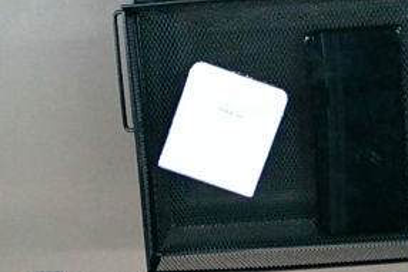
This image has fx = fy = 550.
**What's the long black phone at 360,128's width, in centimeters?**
About 7 cm.

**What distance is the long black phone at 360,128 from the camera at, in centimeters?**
Approximately 41 cm.

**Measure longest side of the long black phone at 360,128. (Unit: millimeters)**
It comes to about 156 mm.

